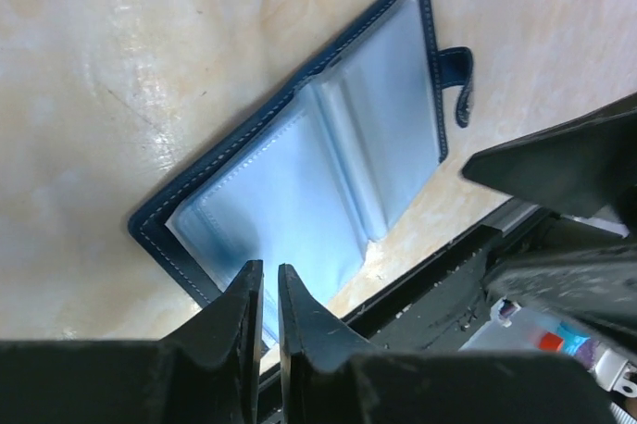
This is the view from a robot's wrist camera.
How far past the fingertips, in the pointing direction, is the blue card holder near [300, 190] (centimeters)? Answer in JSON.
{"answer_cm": 2.8}
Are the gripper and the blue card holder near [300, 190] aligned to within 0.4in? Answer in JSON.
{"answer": false}
